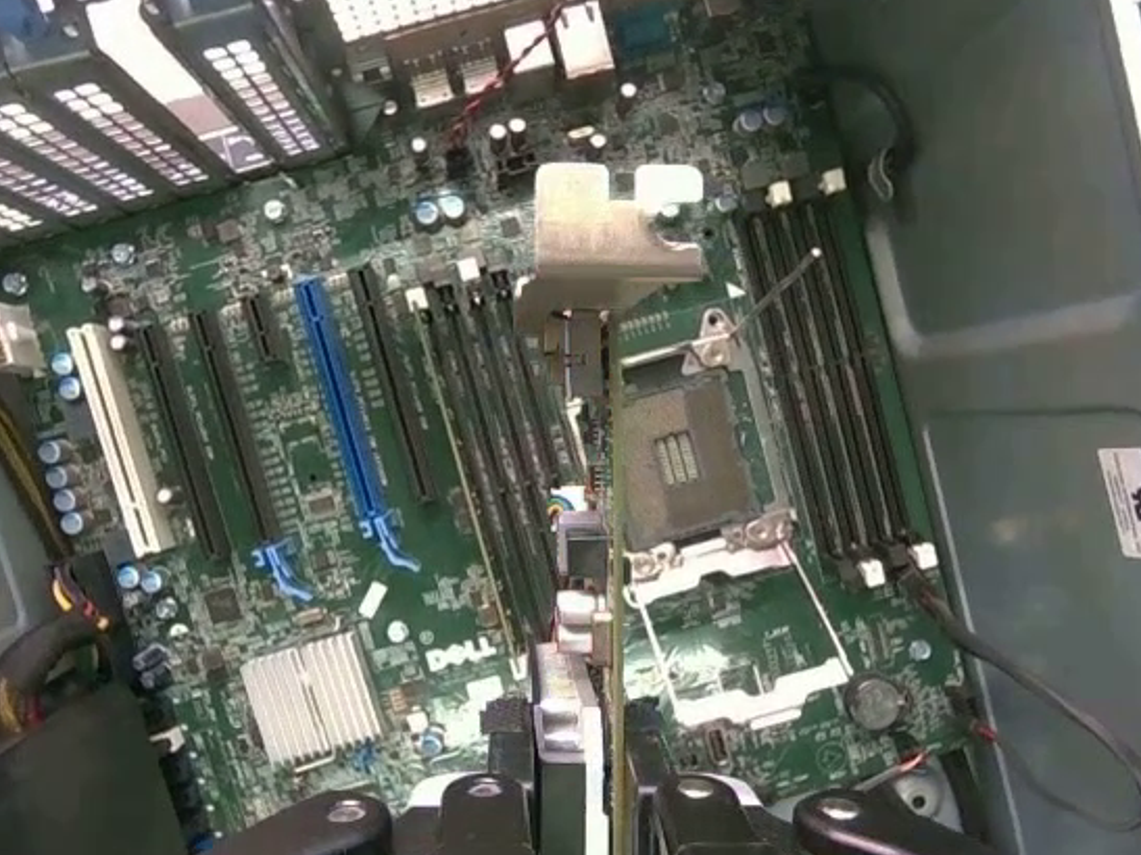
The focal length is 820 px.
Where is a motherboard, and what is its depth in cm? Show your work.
Position in the image: (311, 445)
Endpoints: (119, 589), (888, 349)
Size in the image = sqrt((888 - 119)^2 + (589 - 349)^2) = 806 px
True size: about 30.6 cm
Depth = focal length * true size / size in the image = 820 * 30.6 / 806 = 31.1 cm
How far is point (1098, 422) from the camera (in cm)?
22.0
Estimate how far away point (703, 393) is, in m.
0.31
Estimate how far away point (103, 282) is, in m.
0.30
